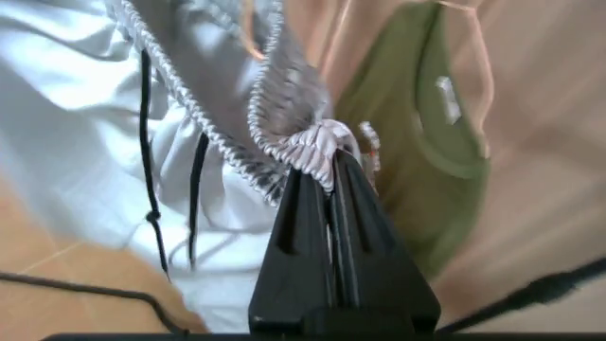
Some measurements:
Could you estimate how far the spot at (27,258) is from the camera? 100.4cm
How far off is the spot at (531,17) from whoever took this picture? 51.8cm
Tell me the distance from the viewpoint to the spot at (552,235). 70.6cm
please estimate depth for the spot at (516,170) 68.6cm
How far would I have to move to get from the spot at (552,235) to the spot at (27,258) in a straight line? 152.4cm
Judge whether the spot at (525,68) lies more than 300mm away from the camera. yes
